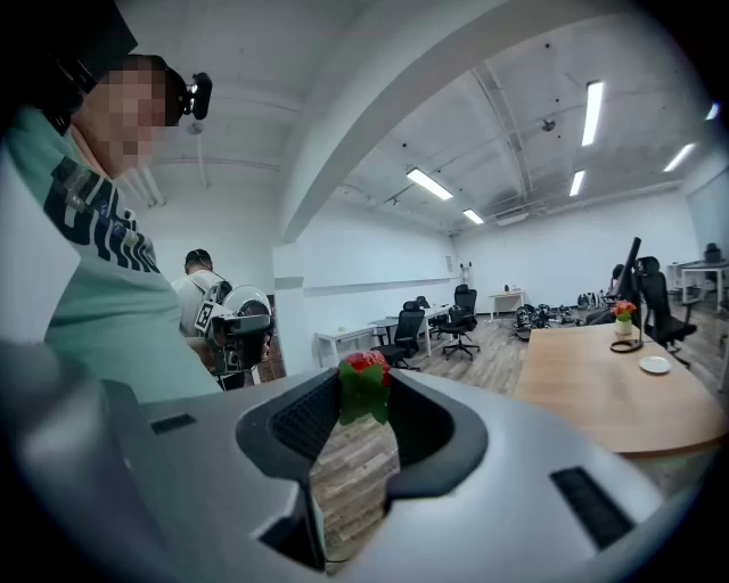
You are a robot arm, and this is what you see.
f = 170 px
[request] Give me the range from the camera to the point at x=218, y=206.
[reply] 74.6 inches
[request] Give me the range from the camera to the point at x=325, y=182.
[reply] 48.5 inches
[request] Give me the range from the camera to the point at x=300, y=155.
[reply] 55.6 inches
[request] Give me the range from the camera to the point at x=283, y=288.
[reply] 91.1 inches
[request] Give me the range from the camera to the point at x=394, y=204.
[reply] 120.9 inches
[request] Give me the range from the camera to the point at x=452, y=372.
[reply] 83.2 inches
